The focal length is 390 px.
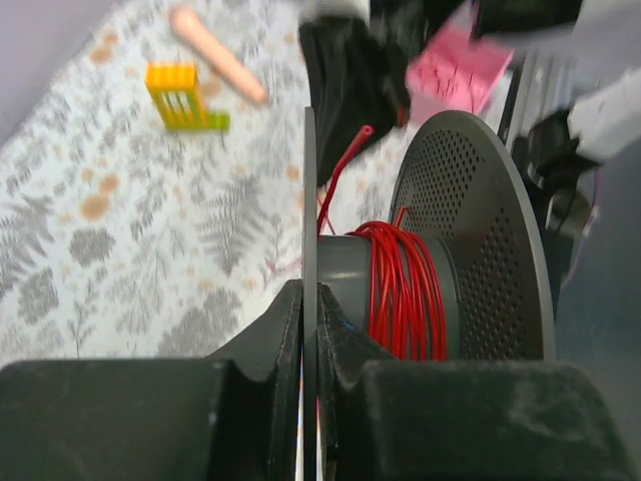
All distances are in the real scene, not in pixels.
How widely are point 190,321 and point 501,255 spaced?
45.3 centimetres

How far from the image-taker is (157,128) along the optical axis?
0.617 m

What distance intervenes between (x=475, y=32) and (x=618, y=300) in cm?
46.2

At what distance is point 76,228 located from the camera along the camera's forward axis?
55.1 cm

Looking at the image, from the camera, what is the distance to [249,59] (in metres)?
0.677

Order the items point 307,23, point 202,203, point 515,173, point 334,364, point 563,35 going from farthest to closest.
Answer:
point 563,35
point 202,203
point 307,23
point 515,173
point 334,364

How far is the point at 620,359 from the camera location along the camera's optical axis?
52.1 cm

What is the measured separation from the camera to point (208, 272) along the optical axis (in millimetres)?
537

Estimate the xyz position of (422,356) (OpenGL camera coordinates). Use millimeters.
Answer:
(44, -45, -159)

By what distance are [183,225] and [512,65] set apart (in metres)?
0.643

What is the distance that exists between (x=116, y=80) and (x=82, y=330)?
16.20 inches

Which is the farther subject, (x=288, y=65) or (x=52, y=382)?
(x=288, y=65)

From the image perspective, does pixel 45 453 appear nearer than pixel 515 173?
Yes

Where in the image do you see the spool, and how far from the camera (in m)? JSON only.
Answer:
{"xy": [310, 199], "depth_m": 0.119}

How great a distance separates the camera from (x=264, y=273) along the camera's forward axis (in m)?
0.540

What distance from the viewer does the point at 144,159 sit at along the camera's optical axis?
0.596 meters

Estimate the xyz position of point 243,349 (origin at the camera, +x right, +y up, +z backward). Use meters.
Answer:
(-0.015, -0.022, -0.084)

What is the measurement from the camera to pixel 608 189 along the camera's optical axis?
24.31 inches
